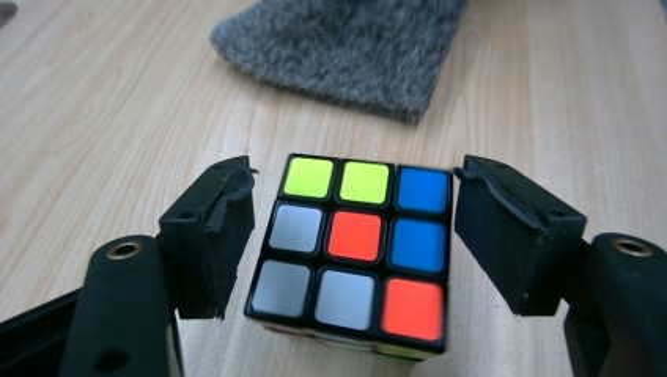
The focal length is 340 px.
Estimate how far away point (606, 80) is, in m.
0.194
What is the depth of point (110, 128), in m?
0.213
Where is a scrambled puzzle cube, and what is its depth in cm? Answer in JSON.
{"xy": [354, 253], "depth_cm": 10.4}
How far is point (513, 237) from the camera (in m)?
0.076
